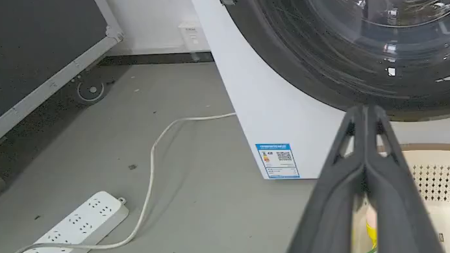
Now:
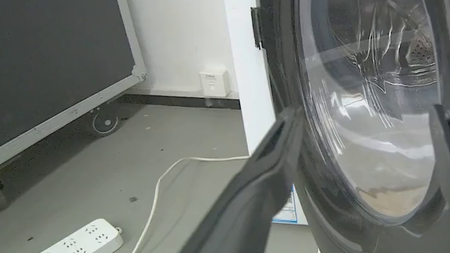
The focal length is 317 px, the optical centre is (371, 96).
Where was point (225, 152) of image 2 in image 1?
[219, 109]
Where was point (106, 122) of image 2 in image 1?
[92, 89]
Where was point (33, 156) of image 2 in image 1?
[25, 132]
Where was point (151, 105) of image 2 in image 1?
[136, 65]
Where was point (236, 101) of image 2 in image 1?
hidden
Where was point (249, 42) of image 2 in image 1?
out of view
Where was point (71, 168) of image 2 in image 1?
[65, 141]
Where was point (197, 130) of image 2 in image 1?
[187, 88]
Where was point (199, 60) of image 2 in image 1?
[175, 13]
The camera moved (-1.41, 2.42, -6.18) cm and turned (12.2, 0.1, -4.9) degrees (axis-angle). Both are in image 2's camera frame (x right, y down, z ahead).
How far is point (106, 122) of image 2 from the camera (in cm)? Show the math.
Match in image 1: (92, 89)
Lens distortion: too large to triangulate
Depth ≈ 106.5 cm
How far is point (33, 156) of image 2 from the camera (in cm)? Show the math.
Match in image 1: (25, 132)
Lens distortion: too large to triangulate
Depth ≈ 96.8 cm
